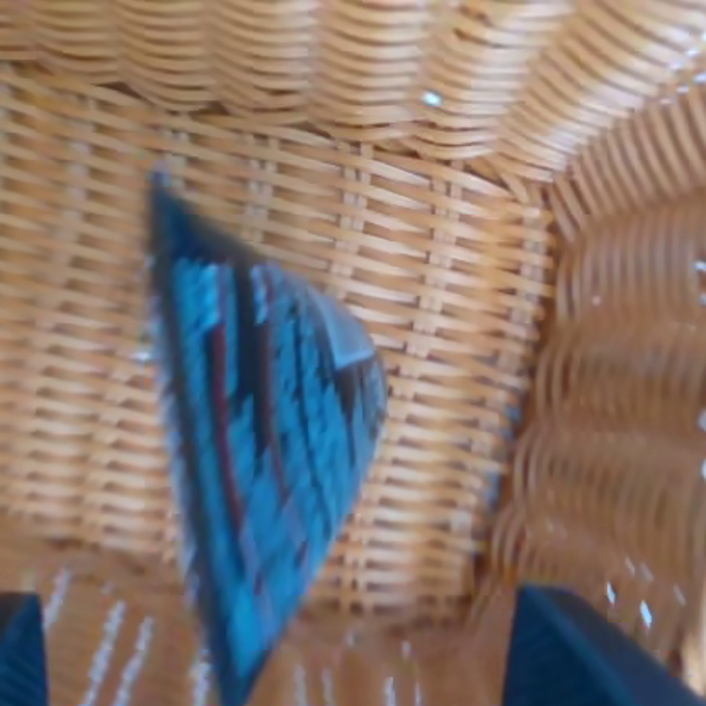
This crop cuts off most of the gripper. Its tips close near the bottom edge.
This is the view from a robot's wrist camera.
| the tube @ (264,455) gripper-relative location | Left by 0.1 inches; up by 0.2 inches; forward by 1.9 inches |
